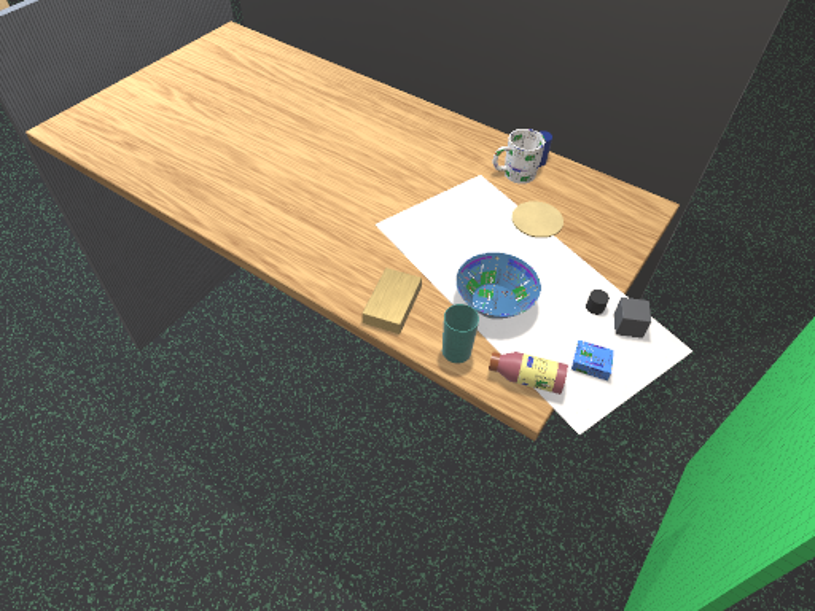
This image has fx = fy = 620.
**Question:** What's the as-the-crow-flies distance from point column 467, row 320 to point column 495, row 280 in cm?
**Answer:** 14.8

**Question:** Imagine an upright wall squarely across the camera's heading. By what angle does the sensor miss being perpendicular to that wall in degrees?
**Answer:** 39

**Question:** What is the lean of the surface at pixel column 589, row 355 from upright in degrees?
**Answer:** 71

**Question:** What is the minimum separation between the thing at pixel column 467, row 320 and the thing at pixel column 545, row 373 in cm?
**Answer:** 3.3

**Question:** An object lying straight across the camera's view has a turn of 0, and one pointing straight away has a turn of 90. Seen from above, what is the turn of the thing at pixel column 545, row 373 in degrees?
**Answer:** 17

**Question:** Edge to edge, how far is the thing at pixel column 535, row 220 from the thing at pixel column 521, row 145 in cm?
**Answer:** 6.0

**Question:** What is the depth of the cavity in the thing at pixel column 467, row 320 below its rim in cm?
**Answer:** 8.7

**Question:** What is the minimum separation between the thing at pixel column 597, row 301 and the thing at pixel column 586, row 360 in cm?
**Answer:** 6.4

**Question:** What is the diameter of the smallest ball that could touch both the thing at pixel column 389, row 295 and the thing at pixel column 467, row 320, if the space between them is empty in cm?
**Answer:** 7.4

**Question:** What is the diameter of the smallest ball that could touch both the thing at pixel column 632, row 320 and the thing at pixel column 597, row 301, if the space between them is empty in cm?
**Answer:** 1.6

